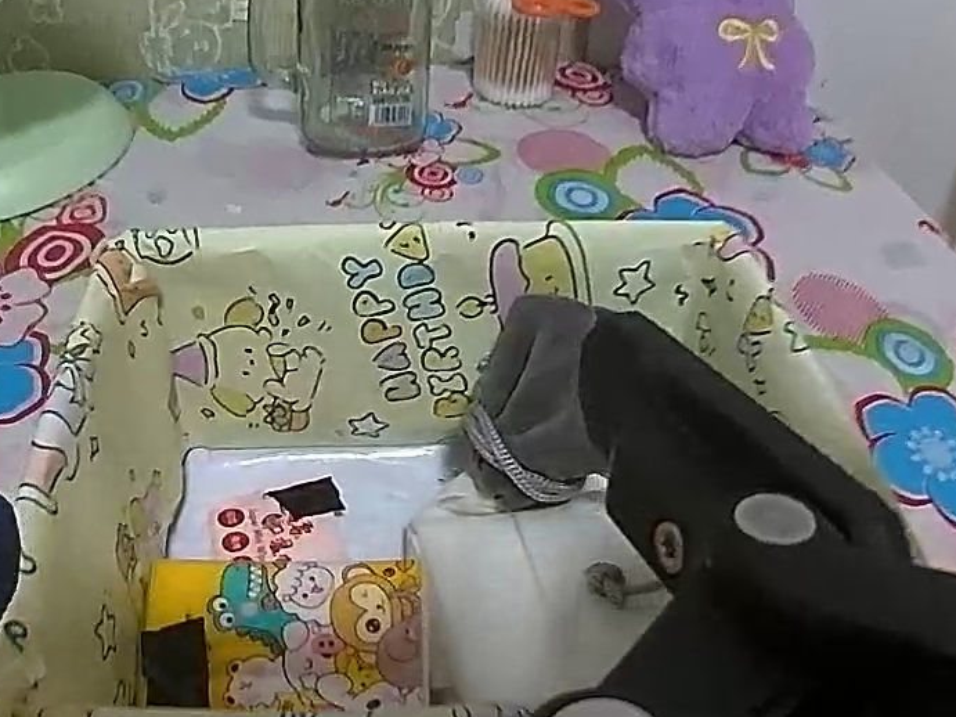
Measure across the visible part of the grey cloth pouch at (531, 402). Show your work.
True span: about 6.1 cm
Endpoints: (524, 297), (538, 505)
Apparent span = sqrt((538 - 524)^2 + (505 - 297)^2) = 208 px
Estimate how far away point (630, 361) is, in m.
0.095
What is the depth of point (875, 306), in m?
0.377
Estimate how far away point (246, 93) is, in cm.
56.9
